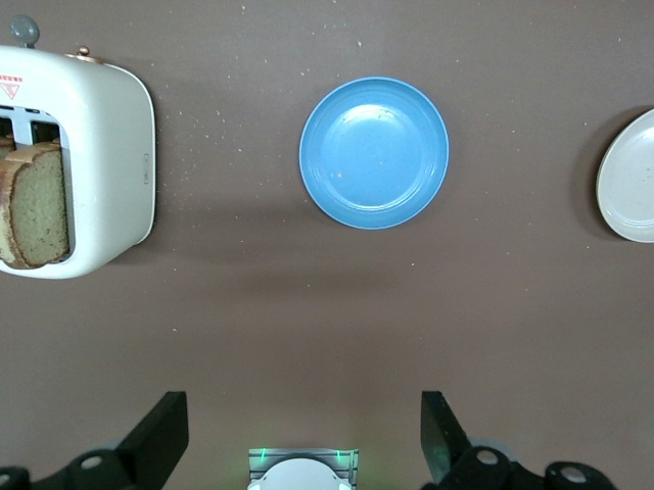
If the white toaster were knocked straight sideways toward the closer of the photo's left and right edges, which edge would it head for, left or right?
Answer: Left.
If the camera image were mistakenly flipped horizontally, would the white toaster appear to the left or right of the gripper?
Answer: Right.
